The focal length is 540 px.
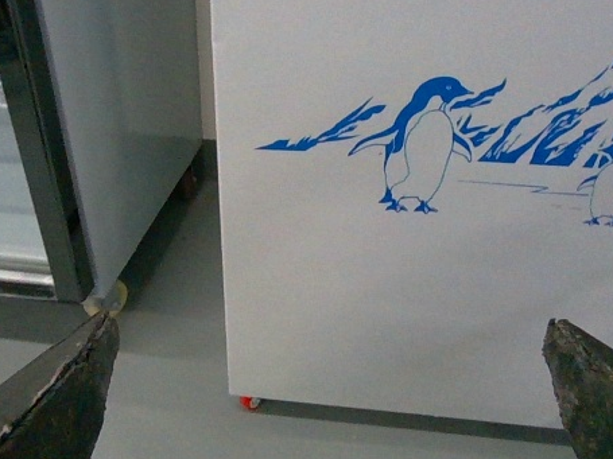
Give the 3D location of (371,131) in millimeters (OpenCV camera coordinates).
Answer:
(53, -81, 447)

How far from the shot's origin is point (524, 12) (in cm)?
38.9

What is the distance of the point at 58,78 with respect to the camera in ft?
1.81

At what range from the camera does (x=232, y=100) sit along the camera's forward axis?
0.44m

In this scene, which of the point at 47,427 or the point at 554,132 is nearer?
the point at 47,427

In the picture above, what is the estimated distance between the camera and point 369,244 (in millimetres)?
508

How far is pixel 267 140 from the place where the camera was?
1.505 feet

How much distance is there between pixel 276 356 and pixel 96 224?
290 millimetres

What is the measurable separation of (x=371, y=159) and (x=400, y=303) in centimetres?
16.1

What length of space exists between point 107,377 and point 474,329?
508mm

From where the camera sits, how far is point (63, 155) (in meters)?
0.59

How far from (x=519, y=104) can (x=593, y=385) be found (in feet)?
1.24

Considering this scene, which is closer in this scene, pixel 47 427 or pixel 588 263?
pixel 47 427

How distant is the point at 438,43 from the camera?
40.4cm

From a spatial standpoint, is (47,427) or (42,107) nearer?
(47,427)

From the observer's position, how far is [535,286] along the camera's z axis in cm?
51.9

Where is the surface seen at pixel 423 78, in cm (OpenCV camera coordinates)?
(9.1, -11.7, 41.9)

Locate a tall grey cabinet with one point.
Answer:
(109,67)
